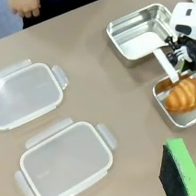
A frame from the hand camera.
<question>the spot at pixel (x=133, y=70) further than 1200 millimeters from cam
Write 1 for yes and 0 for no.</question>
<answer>0</answer>
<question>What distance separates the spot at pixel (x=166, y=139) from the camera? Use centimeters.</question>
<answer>~76.3 centimeters</answer>
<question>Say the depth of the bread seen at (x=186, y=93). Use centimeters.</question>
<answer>~70.3 centimeters</answer>
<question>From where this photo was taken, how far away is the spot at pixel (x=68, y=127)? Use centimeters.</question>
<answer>~76.1 centimeters</answer>
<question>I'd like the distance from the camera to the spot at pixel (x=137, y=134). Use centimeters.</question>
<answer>~76.5 centimeters</answer>
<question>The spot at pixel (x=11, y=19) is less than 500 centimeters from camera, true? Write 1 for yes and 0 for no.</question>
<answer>1</answer>
